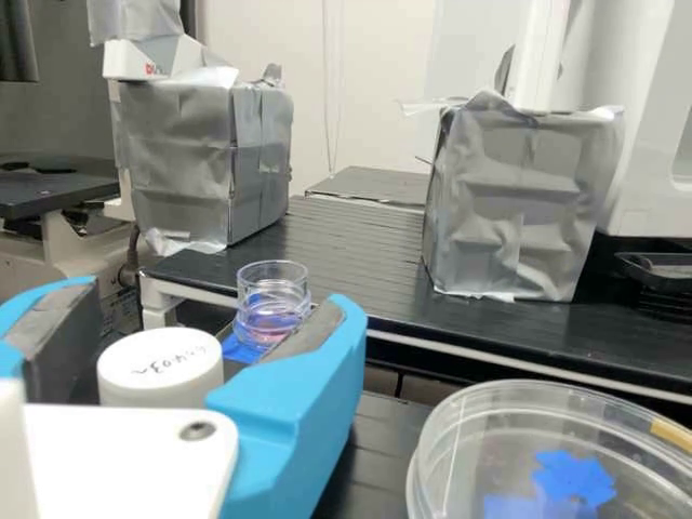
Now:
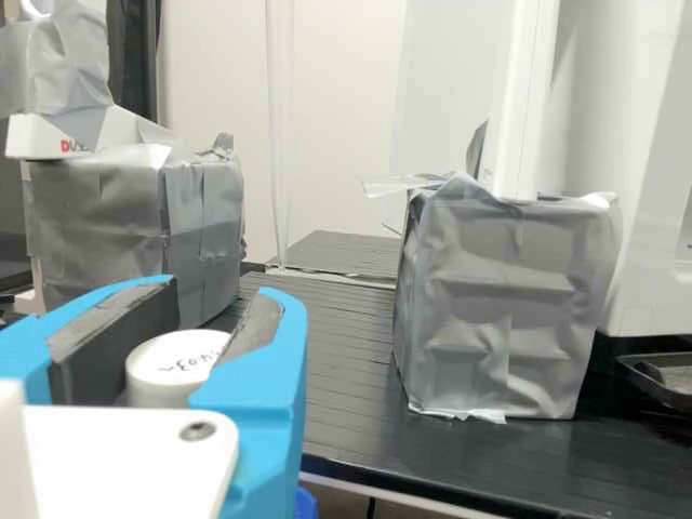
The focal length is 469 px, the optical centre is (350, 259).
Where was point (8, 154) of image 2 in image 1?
[105, 74]
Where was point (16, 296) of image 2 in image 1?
[105, 203]
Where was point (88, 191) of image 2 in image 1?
[169, 109]
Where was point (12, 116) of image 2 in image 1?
[107, 41]
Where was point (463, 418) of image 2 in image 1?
[478, 297]
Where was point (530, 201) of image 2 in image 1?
[545, 112]
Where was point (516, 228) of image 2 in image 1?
[532, 136]
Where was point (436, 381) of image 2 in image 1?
[457, 268]
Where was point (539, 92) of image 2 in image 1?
[558, 15]
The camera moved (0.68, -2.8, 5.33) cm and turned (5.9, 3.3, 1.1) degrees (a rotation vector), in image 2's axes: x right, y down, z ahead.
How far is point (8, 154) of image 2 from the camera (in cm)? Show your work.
In image 1: (105, 74)
Lens distortion: small
With the camera's turn undone = (105, 74) rotated by (-5.9, -3.3, -1.1) degrees = (76, 128)
Shift in x = 76 − 8 = 68 px
Pixels from centre = 76 − 350 = -274 px
Depth = (focal length × move right − pixels from centre × move ahead) ÷ shift = (469 × 0.68 − (-274) × 5.33) ÷ 68 = (318.92 − (-1460.42)) ÷ 68 = 1779.34 ÷ 68 = 26.2 cm
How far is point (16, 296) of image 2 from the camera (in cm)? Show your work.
In image 1: (105, 203)
Lens distortion: small
With the camera's turn undone = (105, 203) rotated by (-5.9, -3.3, -1.1) degrees = (71, 256)
Shift in x = 71 − 16 = 55 px
Pixels from centre = 71 − 350 = -279 px
Depth = (focal length × move right − pixels from centre × move ahead) ÷ shift = (469 × 0.68 − (-279) × 5.33) ÷ 55 = (318.92 − (-1487.07)) ÷ 55 = 1805.99 ÷ 55 = 32.8 cm
